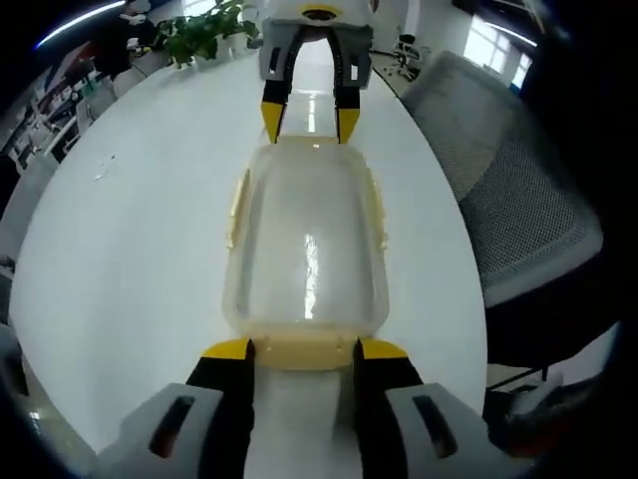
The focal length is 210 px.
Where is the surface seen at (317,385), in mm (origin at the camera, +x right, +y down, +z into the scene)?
(3, 105, 128)

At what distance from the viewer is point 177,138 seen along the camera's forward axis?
0.263 metres

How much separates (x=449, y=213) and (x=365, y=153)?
12.6 cm

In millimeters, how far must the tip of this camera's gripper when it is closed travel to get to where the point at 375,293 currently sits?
50

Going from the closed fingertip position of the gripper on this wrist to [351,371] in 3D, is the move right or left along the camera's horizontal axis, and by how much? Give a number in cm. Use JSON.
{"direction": "right", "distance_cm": 3.0}

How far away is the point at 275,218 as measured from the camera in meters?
0.166

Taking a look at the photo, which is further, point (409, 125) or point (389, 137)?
point (409, 125)

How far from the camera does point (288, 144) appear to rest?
204mm

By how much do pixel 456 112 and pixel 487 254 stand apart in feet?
0.866

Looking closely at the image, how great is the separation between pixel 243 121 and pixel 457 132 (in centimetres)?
35.6

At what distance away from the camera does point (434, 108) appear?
30.6 cm

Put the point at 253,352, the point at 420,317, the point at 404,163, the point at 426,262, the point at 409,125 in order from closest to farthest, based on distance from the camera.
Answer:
the point at 253,352 → the point at 420,317 → the point at 426,262 → the point at 404,163 → the point at 409,125

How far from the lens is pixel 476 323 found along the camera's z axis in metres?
0.148

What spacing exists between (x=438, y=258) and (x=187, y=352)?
240mm

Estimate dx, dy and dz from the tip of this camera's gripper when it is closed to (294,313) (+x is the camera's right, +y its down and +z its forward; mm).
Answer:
(-10, -4, 6)

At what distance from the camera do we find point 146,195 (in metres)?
0.206

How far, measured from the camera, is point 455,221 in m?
0.202

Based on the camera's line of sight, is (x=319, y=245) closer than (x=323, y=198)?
Yes

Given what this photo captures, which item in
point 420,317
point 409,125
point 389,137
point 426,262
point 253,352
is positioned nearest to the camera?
point 253,352

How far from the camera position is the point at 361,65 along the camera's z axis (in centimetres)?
13.2

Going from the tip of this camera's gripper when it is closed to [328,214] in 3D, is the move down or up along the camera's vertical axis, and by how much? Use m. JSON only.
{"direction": "up", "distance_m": 0.072}

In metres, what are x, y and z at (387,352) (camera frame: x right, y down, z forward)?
(0.036, 0.055, 0.089)

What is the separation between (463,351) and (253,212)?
22.5 cm

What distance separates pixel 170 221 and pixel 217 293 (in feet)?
0.340

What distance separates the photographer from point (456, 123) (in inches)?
10.43

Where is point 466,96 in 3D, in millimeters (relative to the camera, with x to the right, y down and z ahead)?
(269, -255, 229)

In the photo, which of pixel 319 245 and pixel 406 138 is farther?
pixel 406 138
